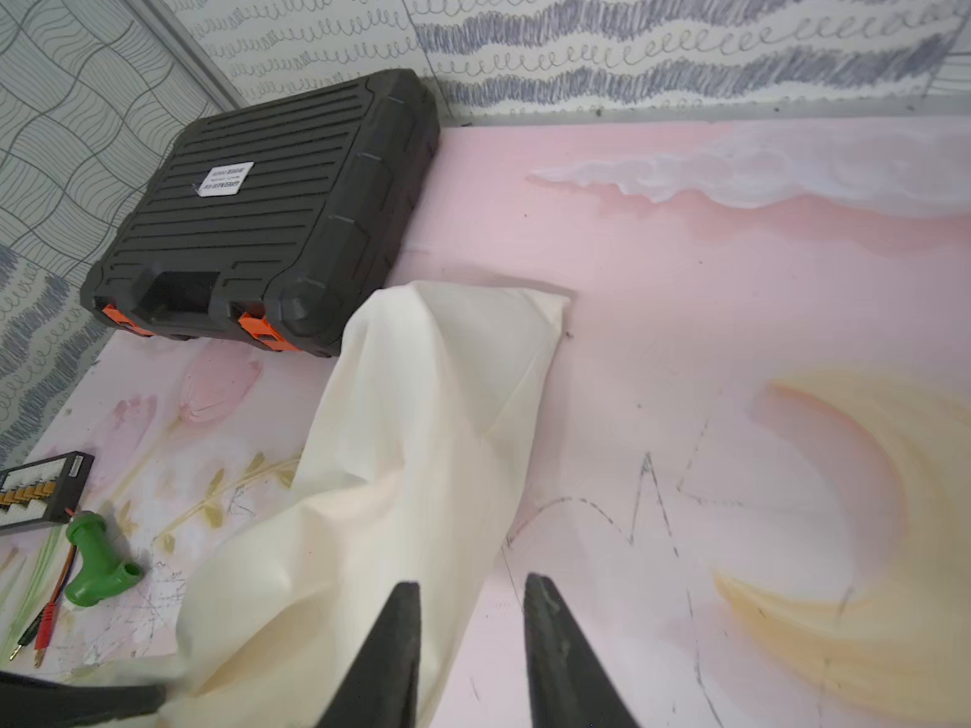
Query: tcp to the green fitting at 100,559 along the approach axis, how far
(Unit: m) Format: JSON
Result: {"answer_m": 0.19}
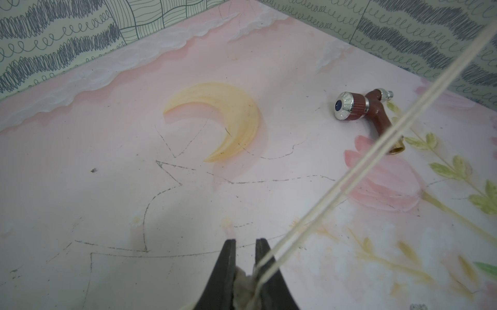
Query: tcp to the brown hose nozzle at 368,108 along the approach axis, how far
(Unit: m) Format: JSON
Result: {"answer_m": 0.19}
